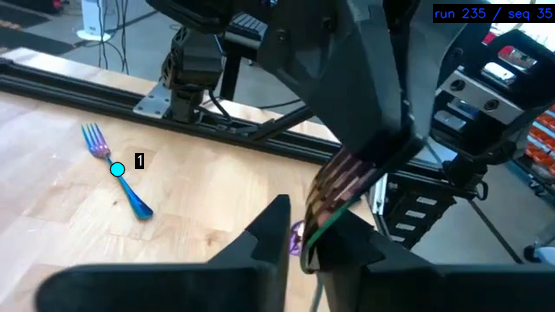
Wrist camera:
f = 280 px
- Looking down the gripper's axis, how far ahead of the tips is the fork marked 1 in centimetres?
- roughly 27.2 centimeters
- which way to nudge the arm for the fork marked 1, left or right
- left
